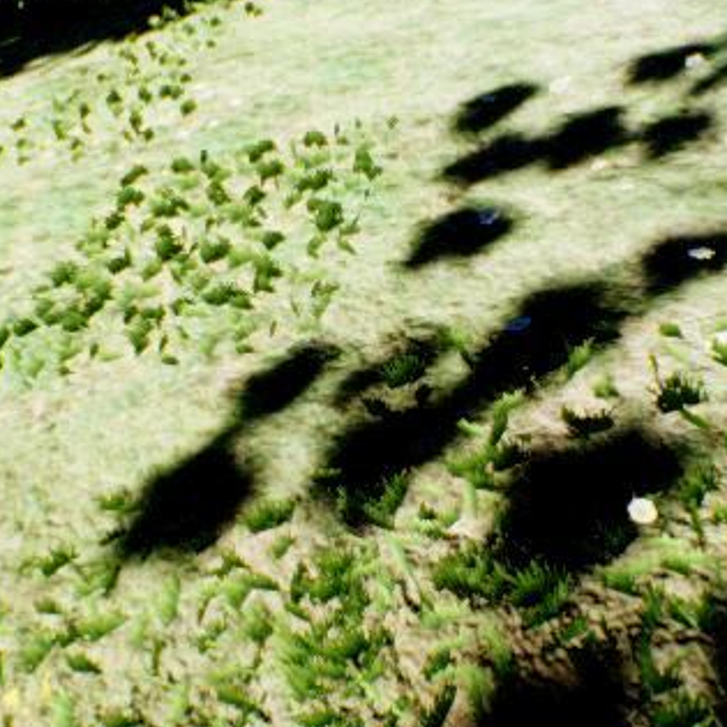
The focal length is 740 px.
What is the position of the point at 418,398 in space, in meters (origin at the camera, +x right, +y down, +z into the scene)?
(0.16, 0.09, 2.07)

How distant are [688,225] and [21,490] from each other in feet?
7.37

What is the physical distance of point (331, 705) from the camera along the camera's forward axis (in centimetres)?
154

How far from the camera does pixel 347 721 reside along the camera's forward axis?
1503 millimetres

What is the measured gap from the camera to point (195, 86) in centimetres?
482

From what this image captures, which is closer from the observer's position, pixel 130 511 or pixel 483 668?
pixel 483 668

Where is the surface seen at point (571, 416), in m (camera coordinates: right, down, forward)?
(0.51, 0.13, 1.79)

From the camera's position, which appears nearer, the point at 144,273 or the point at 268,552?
the point at 268,552

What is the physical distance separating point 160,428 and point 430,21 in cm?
328

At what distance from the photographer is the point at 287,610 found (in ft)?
5.71

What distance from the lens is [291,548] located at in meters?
1.88

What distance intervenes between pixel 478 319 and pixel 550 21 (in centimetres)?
244

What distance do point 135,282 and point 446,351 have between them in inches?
63.0

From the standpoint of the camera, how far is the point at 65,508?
227cm

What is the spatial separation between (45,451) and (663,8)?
3472 mm

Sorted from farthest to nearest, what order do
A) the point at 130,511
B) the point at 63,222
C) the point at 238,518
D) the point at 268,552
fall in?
the point at 63,222 > the point at 130,511 > the point at 238,518 > the point at 268,552

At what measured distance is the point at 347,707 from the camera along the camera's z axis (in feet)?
5.00

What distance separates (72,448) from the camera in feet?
8.13

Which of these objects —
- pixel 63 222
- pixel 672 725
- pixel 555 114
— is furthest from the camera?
pixel 63 222

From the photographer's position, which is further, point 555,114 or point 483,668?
point 555,114

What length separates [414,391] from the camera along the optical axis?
2.13m

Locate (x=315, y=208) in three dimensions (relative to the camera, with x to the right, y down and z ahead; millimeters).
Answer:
(-207, -671, 3155)

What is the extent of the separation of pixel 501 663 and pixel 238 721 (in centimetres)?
56
